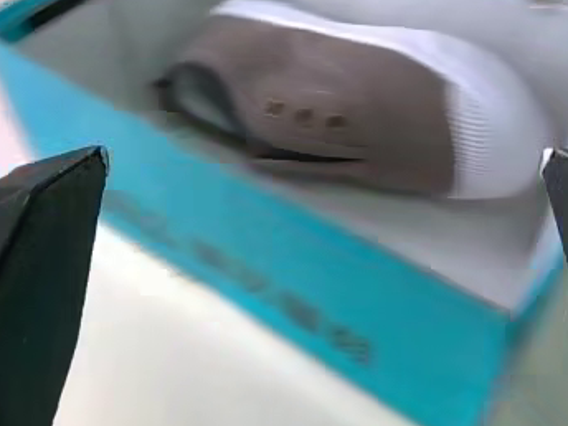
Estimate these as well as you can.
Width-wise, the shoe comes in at 0.061 meters.
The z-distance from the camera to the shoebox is 0.161 meters.
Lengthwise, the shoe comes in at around 0.154 meters.
